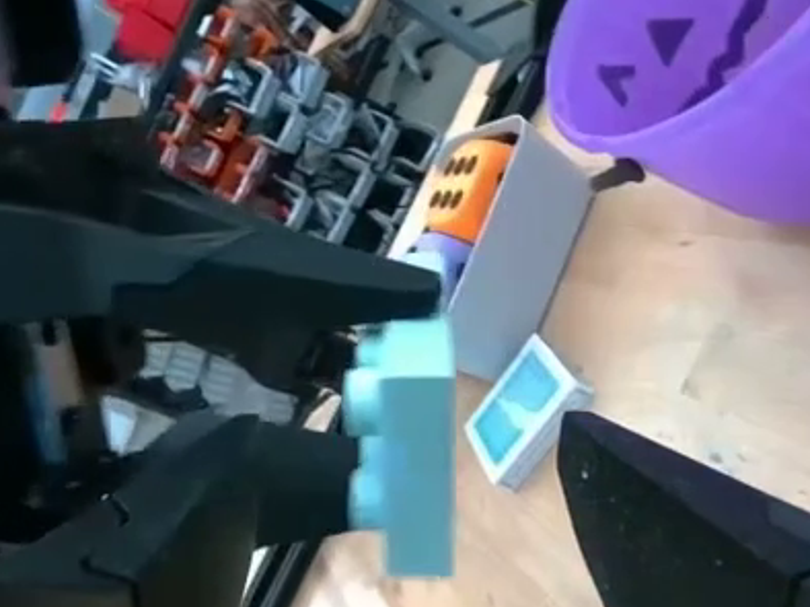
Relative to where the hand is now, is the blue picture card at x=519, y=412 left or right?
right
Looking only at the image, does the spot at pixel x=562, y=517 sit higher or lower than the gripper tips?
lower
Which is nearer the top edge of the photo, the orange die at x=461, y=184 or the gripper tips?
the orange die at x=461, y=184
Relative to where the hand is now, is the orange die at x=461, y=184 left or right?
right
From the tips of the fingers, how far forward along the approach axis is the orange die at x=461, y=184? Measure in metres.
0.44 metres
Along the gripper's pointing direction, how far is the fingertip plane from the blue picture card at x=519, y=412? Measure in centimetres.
31 centimetres
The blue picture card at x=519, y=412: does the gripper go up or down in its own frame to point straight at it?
down
